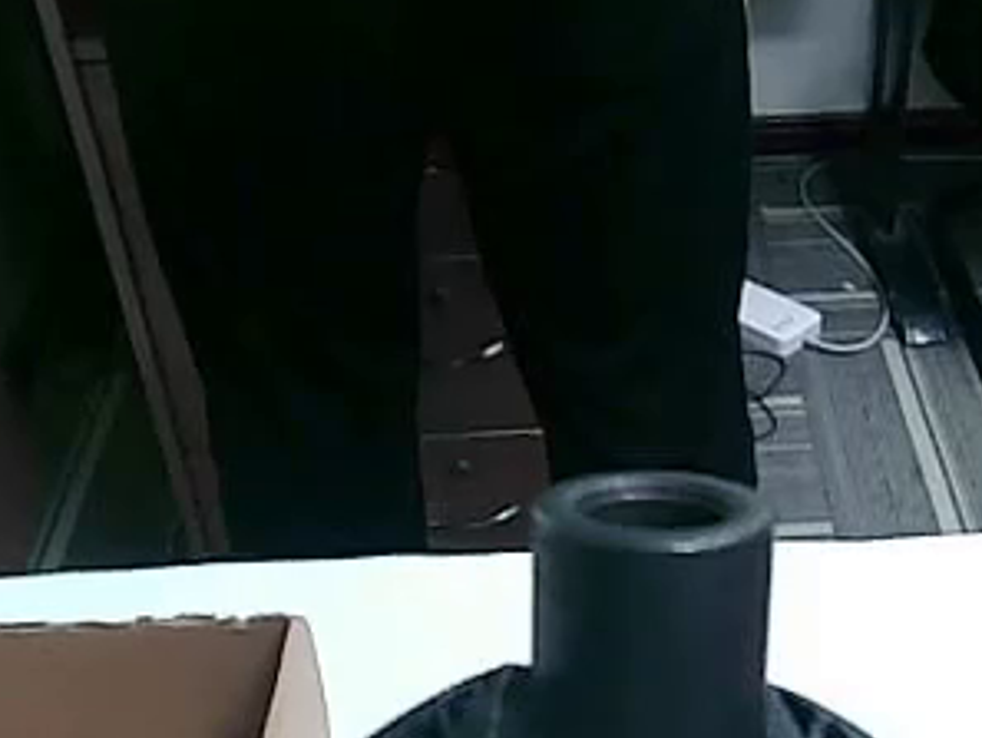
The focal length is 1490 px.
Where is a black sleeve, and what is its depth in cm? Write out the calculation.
Position in the image: (649, 666)
Endpoints: (537, 716), (765, 727)
Apparent size = sqrt((765 - 537)^2 + (727 - 716)^2) = 228 px
Actual size: about 2.1 cm
Distance from the camera = focal length * actual size / apparent size = 1490 * 2.1 / 228 = 13.7 cm
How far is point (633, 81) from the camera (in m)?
0.85
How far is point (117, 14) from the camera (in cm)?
85.3
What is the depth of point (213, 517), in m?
1.34
